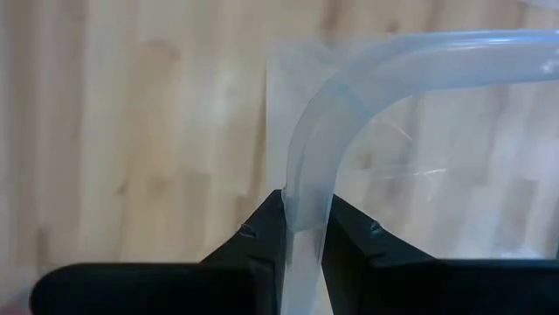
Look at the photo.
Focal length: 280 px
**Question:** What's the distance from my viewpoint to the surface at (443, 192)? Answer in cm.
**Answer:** 33.6

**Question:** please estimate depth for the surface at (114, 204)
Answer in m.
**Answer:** 0.304

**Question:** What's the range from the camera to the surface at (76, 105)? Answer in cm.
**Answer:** 28.3

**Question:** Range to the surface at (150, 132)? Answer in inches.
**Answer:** 11.6

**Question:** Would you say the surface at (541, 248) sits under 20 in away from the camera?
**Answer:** yes

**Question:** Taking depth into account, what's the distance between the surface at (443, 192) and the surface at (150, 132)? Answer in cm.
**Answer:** 33.8

